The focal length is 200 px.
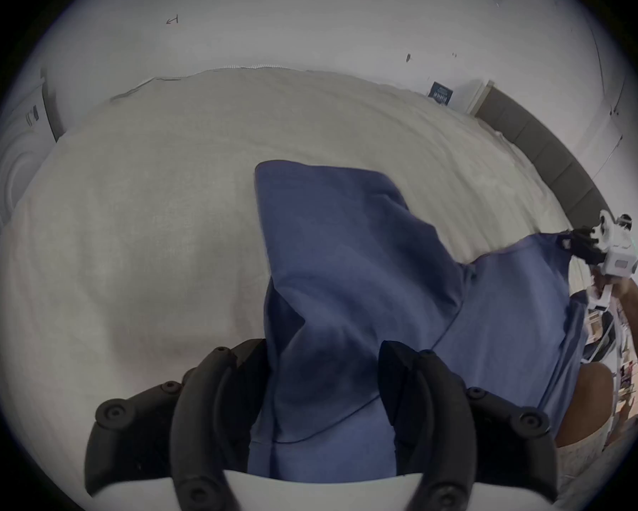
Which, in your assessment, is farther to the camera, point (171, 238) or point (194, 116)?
point (194, 116)

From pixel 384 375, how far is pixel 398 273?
0.075 meters

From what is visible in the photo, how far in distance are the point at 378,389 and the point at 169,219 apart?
183mm

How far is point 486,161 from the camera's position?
0.348 metres

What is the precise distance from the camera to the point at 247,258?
118 millimetres

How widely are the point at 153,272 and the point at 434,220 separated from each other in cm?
23.2

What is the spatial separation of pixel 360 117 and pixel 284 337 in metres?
0.318

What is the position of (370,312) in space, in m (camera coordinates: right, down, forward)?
(0.032, 0.036, 0.121)

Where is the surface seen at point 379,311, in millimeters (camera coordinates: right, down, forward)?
(38, 36, 120)

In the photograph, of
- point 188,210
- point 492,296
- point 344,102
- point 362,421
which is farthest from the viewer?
point 344,102

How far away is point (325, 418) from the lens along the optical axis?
0.091 metres

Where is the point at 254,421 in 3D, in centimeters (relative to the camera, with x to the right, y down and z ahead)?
(-3.5, 8.6, 7.8)

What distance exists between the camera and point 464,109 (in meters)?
0.816

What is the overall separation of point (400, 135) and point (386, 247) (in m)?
0.226

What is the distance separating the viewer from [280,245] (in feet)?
0.419

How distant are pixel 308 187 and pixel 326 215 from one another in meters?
0.030

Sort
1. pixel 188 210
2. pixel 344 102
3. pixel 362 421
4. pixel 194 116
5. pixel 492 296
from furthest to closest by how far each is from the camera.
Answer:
pixel 344 102, pixel 194 116, pixel 492 296, pixel 188 210, pixel 362 421

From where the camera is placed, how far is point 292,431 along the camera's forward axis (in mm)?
85

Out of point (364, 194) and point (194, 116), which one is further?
point (194, 116)

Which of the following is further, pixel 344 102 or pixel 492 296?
pixel 344 102

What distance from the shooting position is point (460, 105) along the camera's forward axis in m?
0.798

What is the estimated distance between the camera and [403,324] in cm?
12.1

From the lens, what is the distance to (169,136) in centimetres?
16.7
